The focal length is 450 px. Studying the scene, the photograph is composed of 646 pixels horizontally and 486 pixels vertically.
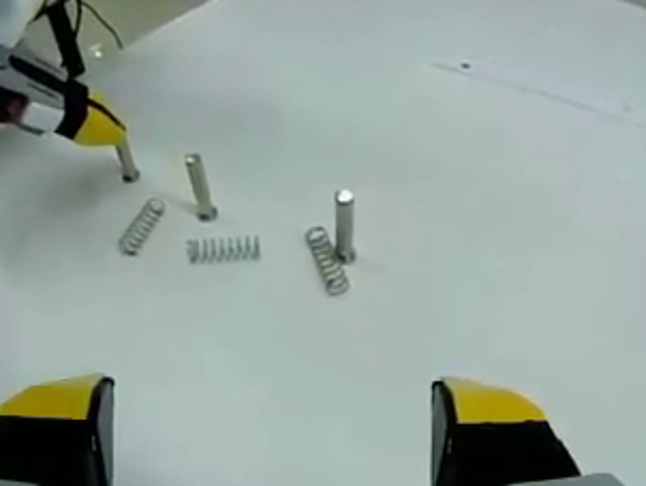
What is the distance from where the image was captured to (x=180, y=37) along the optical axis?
61.8 centimetres

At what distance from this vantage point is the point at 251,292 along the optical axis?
11.92 inches

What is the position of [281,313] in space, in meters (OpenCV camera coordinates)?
(-0.026, 0.046, 0.291)

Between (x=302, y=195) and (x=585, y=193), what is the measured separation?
25.3 cm

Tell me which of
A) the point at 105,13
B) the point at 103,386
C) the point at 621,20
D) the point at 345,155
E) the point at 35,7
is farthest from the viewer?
the point at 105,13

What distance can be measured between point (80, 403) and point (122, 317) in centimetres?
22.0

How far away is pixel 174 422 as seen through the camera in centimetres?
23.9

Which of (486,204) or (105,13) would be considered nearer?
(486,204)

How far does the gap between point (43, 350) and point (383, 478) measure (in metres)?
0.234

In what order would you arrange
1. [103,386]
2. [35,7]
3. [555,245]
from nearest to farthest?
[103,386] → [35,7] → [555,245]

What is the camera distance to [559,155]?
393 millimetres

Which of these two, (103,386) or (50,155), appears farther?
(50,155)

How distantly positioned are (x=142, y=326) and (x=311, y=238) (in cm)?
13.5

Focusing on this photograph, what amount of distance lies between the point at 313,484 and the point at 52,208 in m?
0.327

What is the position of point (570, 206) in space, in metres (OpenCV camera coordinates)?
(0.213, -0.025, 0.348)

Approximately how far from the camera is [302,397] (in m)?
0.252

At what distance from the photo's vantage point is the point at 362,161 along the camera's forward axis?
394mm

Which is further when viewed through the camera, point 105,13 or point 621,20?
point 105,13

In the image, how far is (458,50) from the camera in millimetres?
548

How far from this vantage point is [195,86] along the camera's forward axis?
1.649ft

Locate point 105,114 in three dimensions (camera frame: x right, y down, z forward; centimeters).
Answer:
(-17.5, -10.2, 32.6)

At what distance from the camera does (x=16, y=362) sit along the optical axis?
10.12 inches

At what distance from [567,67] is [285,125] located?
0.405 meters
